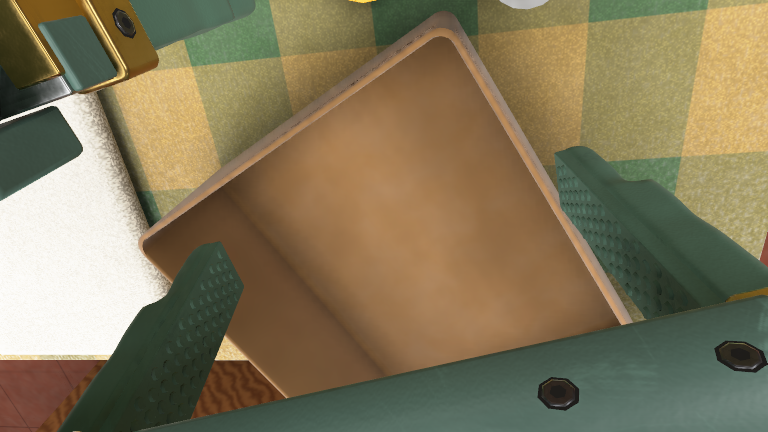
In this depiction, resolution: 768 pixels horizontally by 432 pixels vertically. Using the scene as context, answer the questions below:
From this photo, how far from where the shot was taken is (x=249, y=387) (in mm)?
1533

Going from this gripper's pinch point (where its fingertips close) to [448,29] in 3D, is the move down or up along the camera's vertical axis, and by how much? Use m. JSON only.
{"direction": "up", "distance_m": 0.099}

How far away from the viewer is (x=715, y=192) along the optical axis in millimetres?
392

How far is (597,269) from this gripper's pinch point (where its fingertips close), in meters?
0.22

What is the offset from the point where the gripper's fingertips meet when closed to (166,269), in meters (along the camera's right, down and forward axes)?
(-0.160, 0.036, 0.187)

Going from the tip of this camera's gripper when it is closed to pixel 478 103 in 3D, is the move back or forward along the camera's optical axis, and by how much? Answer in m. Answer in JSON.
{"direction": "forward", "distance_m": 0.226}

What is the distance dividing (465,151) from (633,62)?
0.14 metres

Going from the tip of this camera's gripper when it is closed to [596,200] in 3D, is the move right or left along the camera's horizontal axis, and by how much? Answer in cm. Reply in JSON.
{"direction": "right", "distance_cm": 5.1}

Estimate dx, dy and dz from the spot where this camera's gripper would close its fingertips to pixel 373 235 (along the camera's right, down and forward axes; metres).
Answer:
(-0.011, 0.016, 0.296)

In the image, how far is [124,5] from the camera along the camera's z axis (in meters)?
0.08

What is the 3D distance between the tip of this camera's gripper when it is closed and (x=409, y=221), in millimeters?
285

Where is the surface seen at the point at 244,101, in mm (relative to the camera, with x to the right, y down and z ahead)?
(-122, -100, 407)

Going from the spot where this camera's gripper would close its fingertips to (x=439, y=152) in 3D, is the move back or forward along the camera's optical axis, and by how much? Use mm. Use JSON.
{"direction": "forward", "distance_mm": 249}

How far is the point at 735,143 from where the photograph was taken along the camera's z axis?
372 millimetres

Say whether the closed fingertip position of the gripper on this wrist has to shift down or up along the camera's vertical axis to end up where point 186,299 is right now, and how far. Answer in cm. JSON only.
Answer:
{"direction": "down", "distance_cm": 2.0}

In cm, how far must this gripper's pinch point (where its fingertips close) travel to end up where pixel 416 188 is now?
27.0

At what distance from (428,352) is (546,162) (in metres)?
0.24

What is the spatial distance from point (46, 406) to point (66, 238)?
1.98 meters

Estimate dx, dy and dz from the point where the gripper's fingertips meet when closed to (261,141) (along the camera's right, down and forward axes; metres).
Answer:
(-0.100, -0.062, 0.221)

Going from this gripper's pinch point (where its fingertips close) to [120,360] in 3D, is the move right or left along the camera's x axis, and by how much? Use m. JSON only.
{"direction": "left", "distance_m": 0.063}
